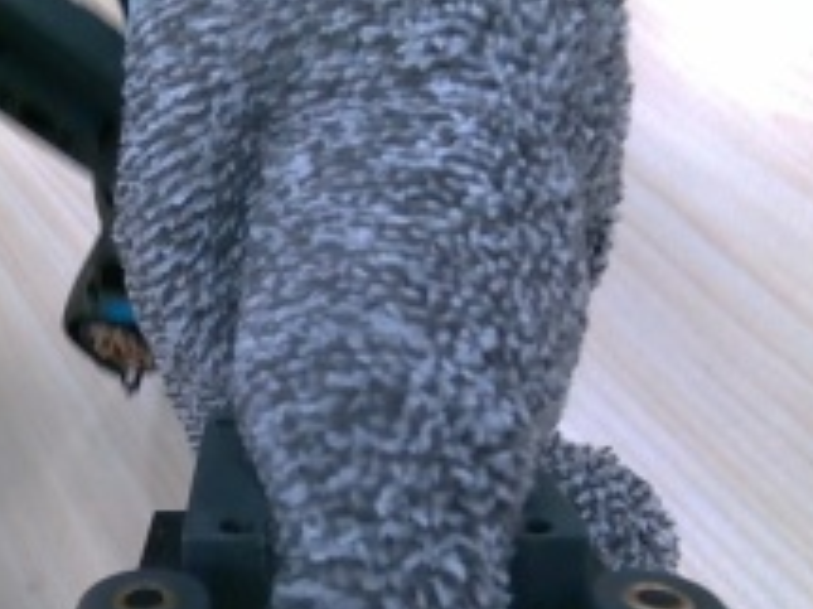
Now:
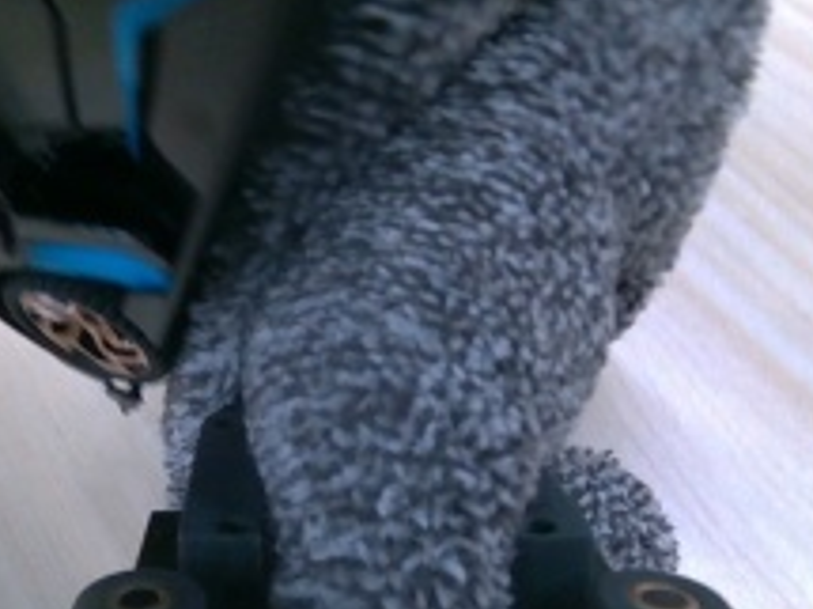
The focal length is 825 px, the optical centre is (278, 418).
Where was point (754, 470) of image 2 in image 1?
hidden
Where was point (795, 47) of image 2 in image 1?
hidden
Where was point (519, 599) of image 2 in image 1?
on the gripper
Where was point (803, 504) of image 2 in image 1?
hidden
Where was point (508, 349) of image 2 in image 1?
moved
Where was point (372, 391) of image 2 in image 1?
moved
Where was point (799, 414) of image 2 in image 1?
hidden
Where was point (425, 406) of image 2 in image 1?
moved
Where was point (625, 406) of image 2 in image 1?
hidden
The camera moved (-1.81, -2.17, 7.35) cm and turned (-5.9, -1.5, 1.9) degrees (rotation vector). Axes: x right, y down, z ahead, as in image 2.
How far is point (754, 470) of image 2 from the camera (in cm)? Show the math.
In image 1: hidden, so can't triangulate
Estimated depth ≈ 14.5 cm
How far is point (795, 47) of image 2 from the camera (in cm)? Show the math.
In image 1: hidden, so can't triangulate
Estimated depth ≈ 17.5 cm
